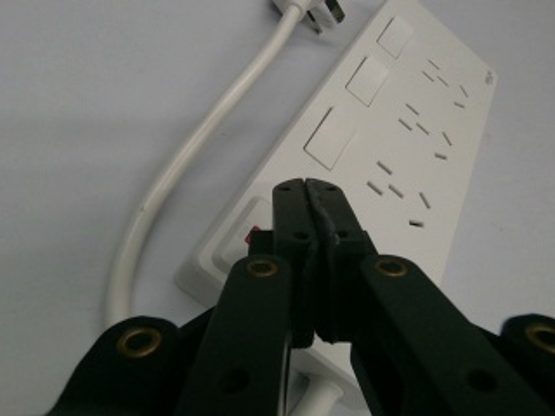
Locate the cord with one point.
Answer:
(188, 156)

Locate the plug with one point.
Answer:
[314,11]

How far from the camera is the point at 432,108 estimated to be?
0.19m

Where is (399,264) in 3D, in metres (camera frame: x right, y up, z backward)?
(0.025, -0.011, -0.075)

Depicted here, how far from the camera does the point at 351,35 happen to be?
0.23m

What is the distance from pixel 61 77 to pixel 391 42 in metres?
0.16

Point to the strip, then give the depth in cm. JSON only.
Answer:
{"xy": [430, 111], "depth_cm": 18.9}

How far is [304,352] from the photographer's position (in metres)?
0.12

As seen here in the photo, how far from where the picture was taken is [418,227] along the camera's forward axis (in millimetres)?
157

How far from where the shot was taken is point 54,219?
12.3 centimetres

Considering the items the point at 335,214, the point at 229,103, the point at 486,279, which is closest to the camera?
the point at 335,214

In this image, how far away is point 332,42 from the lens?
217 millimetres

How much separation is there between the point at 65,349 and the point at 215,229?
57 millimetres

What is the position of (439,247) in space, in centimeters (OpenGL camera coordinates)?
(6.8, -1.6, -15.8)

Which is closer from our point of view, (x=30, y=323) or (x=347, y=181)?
(x=30, y=323)

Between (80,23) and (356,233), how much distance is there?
0.15 meters

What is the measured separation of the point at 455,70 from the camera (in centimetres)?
21.3

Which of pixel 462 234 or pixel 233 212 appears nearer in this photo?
pixel 233 212

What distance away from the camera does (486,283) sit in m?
0.20

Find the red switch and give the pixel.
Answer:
(252, 238)

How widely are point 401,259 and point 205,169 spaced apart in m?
0.10
